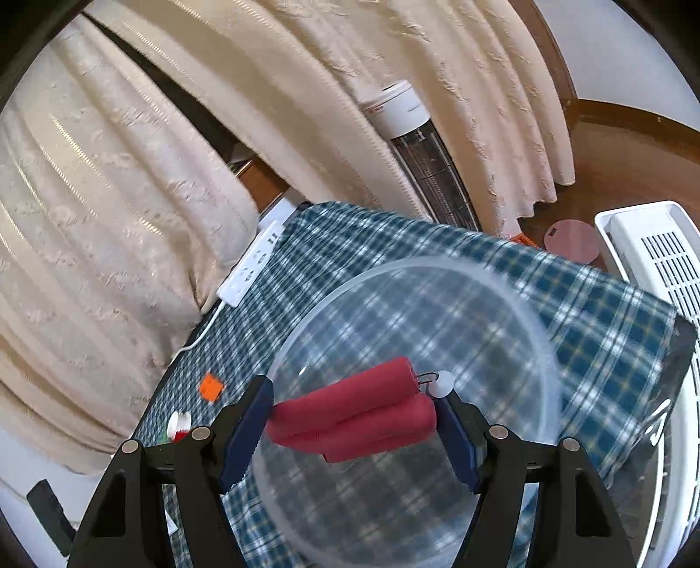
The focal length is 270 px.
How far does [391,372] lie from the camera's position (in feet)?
0.298

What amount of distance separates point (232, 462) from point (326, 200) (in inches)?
22.73

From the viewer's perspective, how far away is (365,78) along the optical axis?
1.476ft

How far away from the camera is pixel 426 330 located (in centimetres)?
20.2

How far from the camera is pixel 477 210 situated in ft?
2.660

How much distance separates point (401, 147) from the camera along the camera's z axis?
47.9 centimetres

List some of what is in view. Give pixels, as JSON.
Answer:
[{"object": "clear plastic bowl", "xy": [525, 315]}]

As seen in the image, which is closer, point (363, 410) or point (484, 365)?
point (363, 410)

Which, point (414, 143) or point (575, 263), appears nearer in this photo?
point (575, 263)

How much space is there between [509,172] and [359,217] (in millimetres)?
801

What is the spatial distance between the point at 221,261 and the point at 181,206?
124 millimetres

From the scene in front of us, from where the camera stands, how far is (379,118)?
427 millimetres

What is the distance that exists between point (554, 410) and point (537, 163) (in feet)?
3.850

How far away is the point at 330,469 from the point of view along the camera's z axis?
6.98 inches

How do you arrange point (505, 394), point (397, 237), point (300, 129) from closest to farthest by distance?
point (505, 394)
point (397, 237)
point (300, 129)

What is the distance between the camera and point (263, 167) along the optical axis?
1.694 feet

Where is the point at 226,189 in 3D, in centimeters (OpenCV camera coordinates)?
(-21.7, -20.5, 40.3)

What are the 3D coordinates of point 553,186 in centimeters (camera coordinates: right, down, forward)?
(89.4, -53.5, 85.7)
